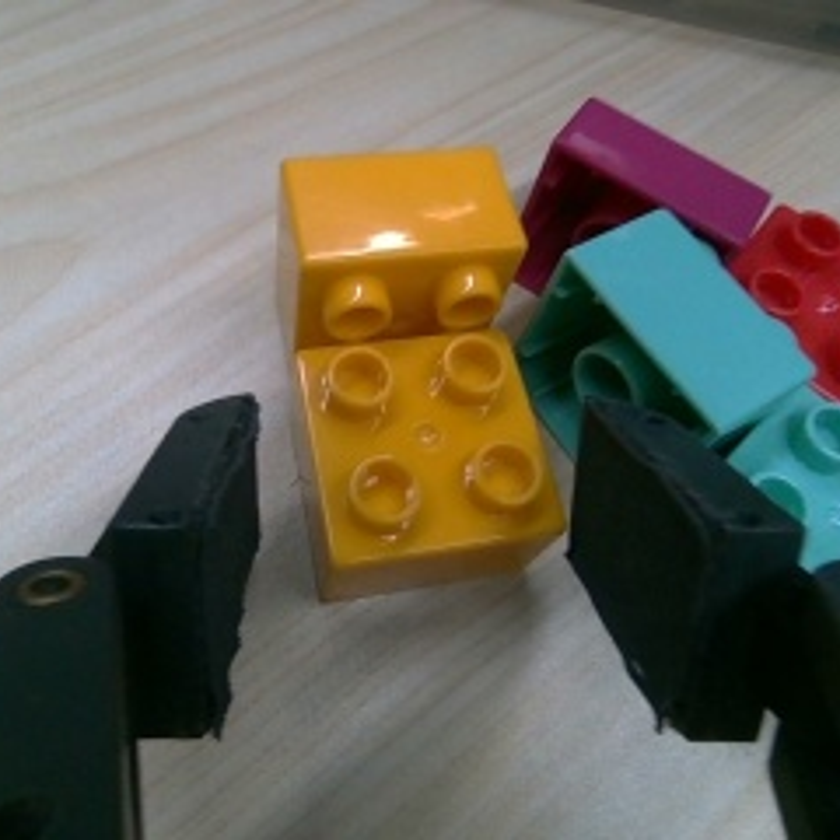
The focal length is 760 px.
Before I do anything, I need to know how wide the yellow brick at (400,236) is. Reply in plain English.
For the yellow brick at (400,236), the width is 0.033m.
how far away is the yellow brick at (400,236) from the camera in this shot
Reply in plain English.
The distance between the lens and the yellow brick at (400,236) is 0.103m.
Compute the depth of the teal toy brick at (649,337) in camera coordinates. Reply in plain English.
From the viewpoint of this photo, the teal toy brick at (649,337) is 0.099m away.
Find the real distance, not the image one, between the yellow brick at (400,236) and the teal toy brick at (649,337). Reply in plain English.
Measured in 3D, the distance from the yellow brick at (400,236) to the teal toy brick at (649,337) is 0.035m.
